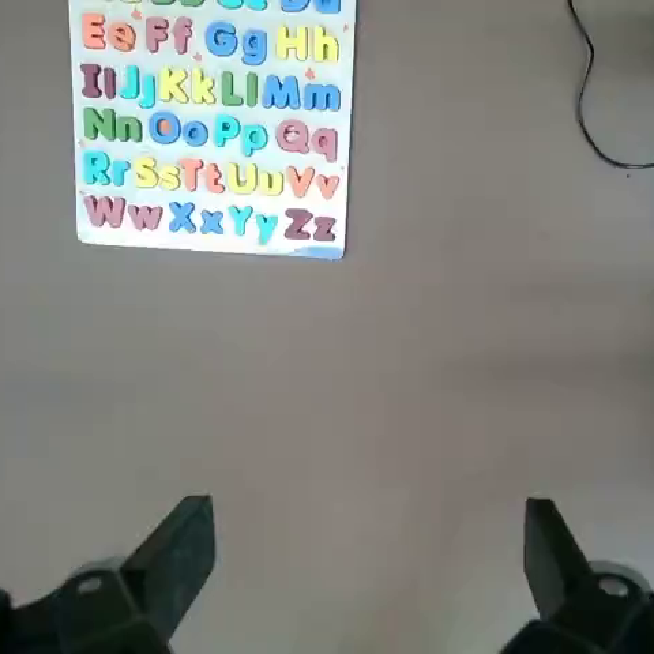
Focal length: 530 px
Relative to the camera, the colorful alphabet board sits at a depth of 56.5 cm.
